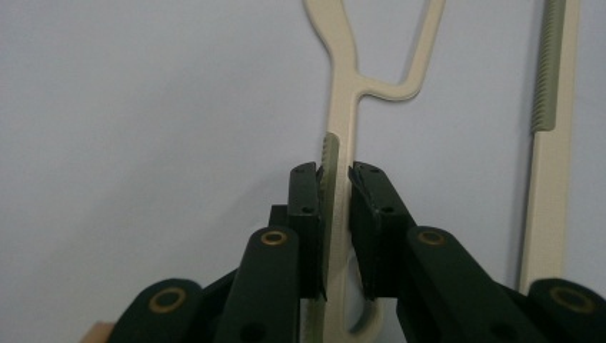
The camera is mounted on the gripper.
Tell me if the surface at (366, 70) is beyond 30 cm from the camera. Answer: no
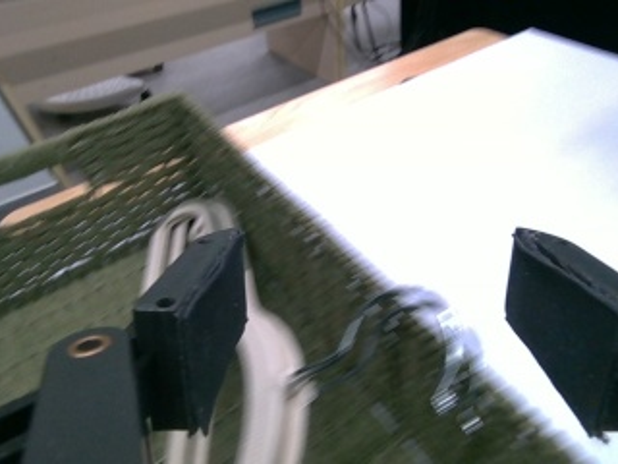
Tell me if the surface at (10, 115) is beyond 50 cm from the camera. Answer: yes
